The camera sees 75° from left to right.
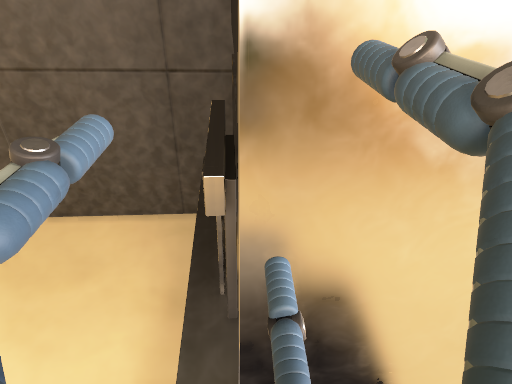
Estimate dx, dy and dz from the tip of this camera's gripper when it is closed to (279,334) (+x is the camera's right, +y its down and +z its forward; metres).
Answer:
(0.015, 0.082, -0.008)

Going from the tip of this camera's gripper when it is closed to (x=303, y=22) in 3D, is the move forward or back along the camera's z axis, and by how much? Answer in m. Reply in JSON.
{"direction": "forward", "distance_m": 0.066}

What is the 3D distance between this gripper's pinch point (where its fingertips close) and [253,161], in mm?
125

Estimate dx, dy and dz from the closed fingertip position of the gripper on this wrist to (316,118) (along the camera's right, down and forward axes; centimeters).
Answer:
(5.4, -4.7, 10.6)

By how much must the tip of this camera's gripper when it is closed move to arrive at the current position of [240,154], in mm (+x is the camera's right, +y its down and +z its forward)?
(-9, -19, 119)

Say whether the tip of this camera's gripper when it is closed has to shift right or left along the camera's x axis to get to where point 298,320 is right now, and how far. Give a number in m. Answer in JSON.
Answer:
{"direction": "right", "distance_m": 0.026}

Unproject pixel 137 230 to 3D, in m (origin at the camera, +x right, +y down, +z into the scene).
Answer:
(-0.481, 0.156, 1.349)

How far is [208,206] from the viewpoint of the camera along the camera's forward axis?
1.589ft

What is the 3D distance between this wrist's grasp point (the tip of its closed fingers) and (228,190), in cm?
35.5

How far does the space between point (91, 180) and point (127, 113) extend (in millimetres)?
336

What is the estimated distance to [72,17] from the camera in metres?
1.01

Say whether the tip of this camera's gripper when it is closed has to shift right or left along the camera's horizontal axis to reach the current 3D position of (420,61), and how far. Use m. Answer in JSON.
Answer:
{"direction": "right", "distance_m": 0.052}

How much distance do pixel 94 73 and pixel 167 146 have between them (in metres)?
0.34

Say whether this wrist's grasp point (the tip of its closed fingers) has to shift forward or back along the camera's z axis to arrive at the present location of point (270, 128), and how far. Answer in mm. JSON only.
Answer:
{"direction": "forward", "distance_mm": 108}

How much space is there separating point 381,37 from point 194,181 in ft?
3.85

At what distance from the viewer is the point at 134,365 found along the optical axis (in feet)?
2.92

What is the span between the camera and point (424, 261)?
1.239 ft

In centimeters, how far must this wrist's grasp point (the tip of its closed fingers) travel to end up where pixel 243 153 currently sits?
12.1

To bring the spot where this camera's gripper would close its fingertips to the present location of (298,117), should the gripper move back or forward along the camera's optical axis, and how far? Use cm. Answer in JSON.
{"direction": "forward", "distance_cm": 10.5}

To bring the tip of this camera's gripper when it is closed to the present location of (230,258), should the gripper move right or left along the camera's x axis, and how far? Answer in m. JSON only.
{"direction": "left", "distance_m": 0.042}
